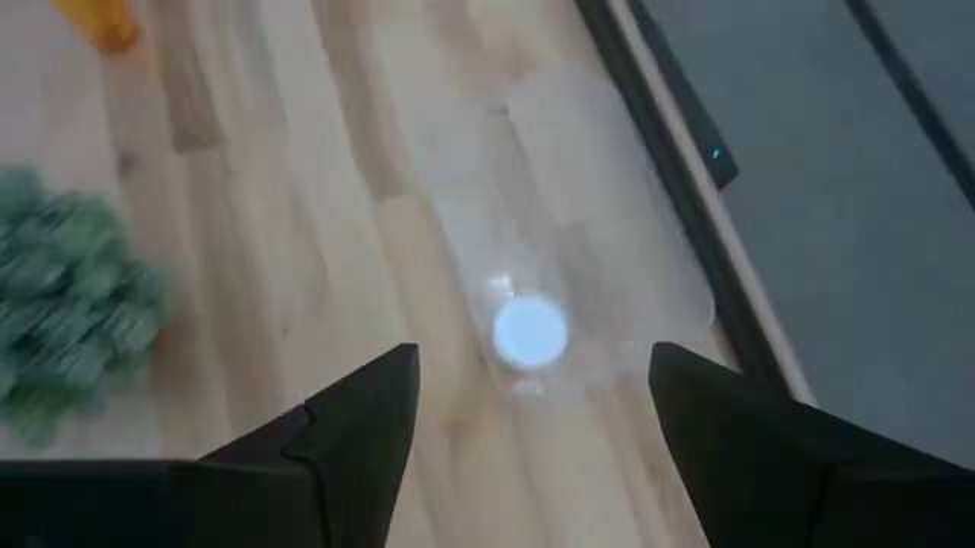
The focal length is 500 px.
1. Is the white cap at (x=529, y=318) skinnier than 3 in? True or false?
True.
2. If the white cap at (x=529, y=318) stays put, which way does the plant go to reach it, right or left?
right
